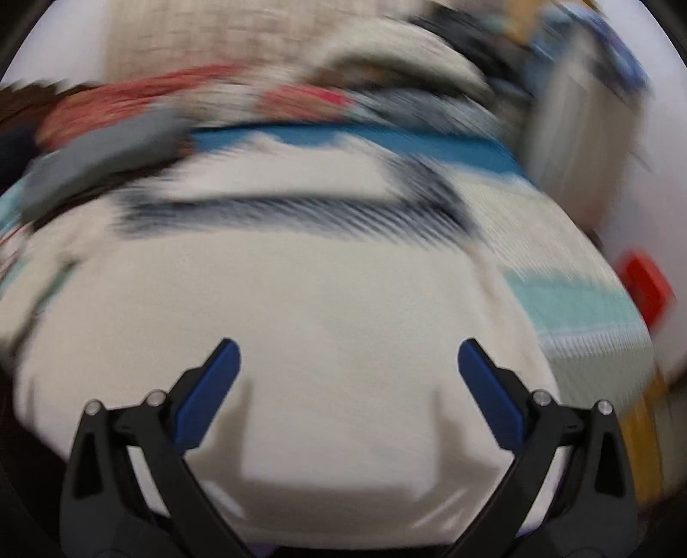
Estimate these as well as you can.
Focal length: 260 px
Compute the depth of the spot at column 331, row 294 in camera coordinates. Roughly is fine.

20 centimetres

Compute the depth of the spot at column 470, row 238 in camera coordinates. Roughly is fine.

27 centimetres

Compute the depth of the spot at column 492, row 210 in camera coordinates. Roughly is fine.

36 centimetres

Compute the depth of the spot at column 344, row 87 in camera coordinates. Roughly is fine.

71 centimetres

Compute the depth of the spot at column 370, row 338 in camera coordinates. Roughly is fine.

17 centimetres

